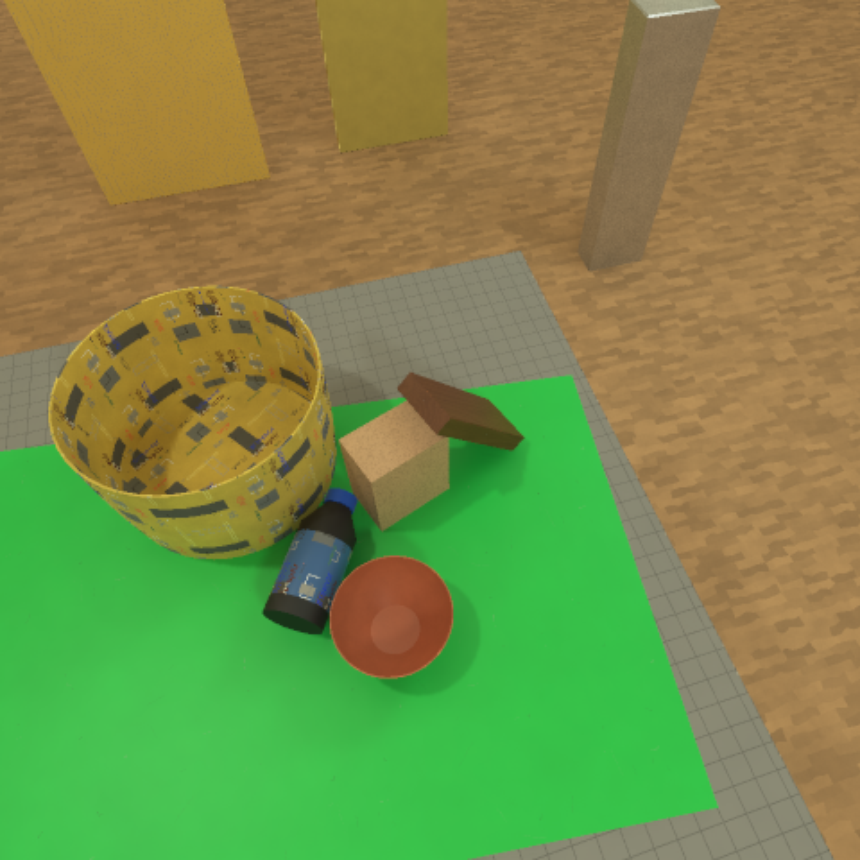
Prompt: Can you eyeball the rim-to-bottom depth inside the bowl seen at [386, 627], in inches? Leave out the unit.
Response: 1.7

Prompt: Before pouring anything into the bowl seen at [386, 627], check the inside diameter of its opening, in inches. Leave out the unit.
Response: 4.0

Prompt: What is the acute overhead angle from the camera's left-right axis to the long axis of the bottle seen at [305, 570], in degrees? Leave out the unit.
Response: 74

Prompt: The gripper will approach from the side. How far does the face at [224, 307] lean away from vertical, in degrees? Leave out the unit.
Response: 1

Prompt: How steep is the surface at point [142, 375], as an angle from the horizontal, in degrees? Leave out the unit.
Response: 87

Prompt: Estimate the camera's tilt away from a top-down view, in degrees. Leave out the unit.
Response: 33

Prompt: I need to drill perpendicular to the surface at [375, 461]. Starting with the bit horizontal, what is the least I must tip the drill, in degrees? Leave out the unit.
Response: 90

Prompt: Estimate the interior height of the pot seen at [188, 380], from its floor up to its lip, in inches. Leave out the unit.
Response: 5.4

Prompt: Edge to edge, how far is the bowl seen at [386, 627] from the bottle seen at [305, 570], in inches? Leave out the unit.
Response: 0.3

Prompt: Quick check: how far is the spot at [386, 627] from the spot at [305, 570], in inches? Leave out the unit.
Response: 3.5

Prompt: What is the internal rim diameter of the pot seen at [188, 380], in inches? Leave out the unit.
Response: 8.7

